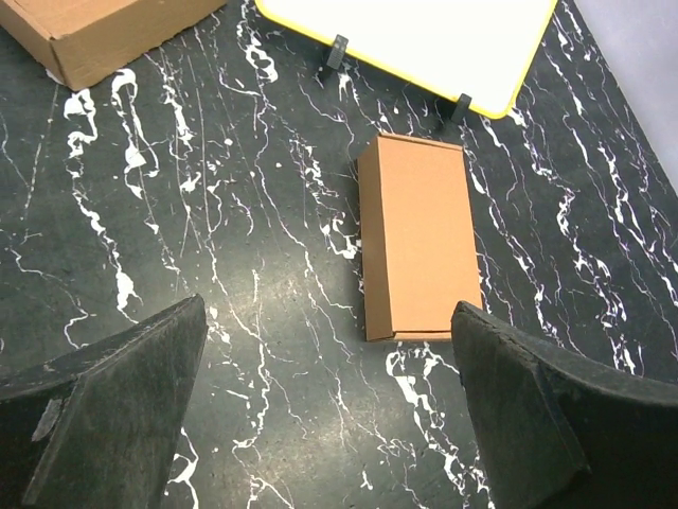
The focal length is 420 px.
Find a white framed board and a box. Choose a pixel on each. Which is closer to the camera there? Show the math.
White framed board: at (471, 48), depth ≈ 43.8 cm
Box: at (420, 262), depth ≈ 34.9 cm
Depths: 34.9 < 43.8
Closer to the camera: box
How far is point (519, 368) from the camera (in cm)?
9.4
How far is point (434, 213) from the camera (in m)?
0.368
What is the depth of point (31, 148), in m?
0.315
